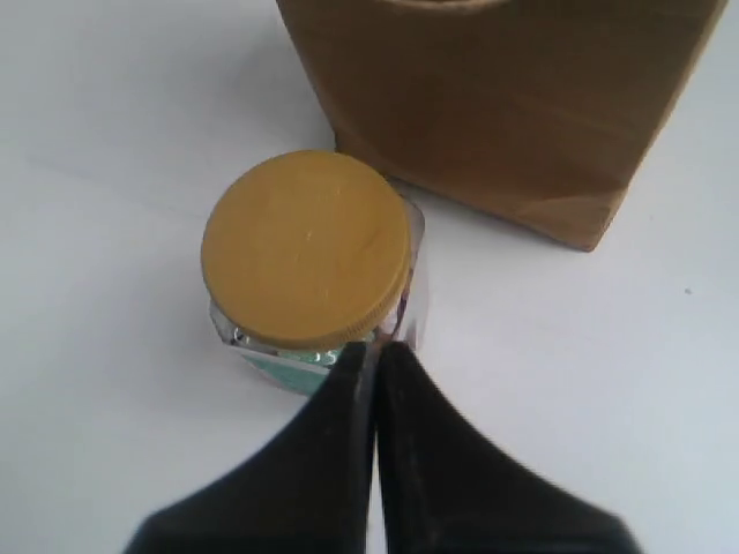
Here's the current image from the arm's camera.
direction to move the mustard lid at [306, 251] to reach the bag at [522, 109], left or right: right
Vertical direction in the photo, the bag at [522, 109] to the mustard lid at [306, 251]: down.
